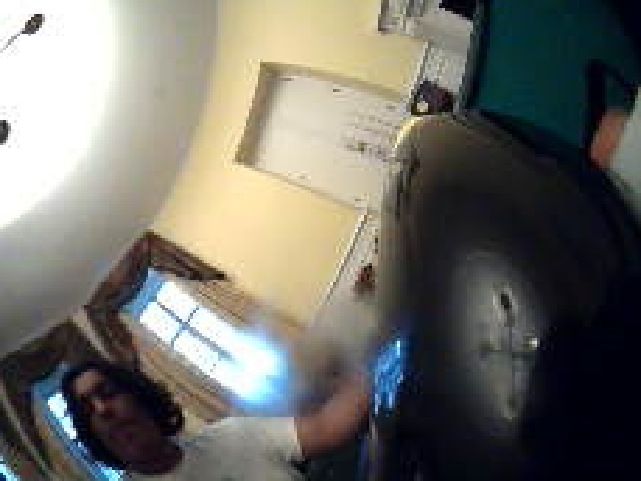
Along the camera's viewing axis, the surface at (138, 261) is 8 ft out.
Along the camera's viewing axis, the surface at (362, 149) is 9 ft out.
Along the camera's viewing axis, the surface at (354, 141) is 9 ft out.
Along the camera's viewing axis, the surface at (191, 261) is 8 ft out.
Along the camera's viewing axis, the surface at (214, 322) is 9 ft out.
